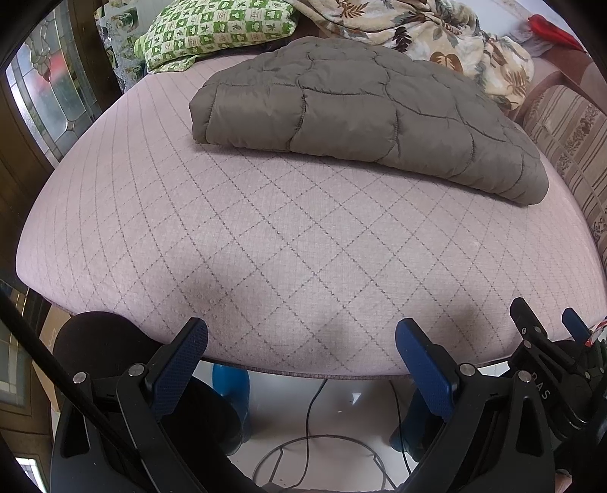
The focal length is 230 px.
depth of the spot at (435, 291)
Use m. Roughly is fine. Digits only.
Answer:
0.18
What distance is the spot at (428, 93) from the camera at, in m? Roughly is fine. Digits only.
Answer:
0.20
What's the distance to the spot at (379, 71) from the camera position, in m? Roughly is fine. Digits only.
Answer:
0.21
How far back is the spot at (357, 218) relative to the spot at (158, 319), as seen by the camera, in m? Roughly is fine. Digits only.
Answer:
0.04
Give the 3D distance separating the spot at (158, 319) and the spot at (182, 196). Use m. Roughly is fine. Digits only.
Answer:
0.13
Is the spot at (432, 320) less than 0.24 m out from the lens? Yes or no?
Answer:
yes
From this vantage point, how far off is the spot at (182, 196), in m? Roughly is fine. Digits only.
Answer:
0.22
